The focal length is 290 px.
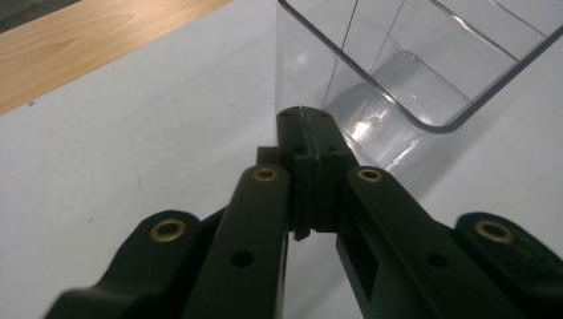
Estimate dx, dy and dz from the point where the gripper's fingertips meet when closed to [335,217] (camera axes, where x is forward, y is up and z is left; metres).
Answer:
(-0.017, -0.023, -0.012)

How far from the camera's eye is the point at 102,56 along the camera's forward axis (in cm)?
21.6

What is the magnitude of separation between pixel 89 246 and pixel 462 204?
0.201 meters

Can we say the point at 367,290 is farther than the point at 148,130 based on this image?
No

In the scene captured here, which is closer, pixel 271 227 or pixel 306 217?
pixel 271 227

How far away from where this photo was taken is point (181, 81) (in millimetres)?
189

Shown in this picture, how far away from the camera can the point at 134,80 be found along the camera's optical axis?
187 millimetres

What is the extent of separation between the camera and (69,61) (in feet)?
0.700

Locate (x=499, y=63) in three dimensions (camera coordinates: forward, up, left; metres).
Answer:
(0.201, 0.068, -0.154)

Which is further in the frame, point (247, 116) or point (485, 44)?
point (485, 44)

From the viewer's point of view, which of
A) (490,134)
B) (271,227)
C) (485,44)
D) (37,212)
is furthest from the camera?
(485,44)

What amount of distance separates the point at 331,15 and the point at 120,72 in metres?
0.157

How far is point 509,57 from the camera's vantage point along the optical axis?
0.669ft

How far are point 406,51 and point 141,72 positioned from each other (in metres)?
0.185

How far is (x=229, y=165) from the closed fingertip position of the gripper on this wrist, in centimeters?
6.8

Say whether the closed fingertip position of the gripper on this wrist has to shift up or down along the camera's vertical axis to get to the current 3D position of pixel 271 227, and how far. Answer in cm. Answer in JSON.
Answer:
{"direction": "down", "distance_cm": 2.0}

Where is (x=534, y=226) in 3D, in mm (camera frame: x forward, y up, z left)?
(158, -37, -139)

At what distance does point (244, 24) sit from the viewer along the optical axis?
21.1cm

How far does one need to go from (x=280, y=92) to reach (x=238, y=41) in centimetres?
5.5

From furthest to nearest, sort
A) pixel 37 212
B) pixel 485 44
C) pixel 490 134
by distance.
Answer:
pixel 485 44, pixel 490 134, pixel 37 212

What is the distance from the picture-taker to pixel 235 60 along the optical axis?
0.198 meters

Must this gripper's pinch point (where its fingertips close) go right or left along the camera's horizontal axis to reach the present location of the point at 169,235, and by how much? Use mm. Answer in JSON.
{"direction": "left", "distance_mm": 29}

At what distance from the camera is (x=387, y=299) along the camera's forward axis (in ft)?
0.200

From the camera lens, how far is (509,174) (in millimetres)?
169

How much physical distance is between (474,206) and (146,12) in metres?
0.275

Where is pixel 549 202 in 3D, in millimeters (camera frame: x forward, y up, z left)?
(163, -24, -152)
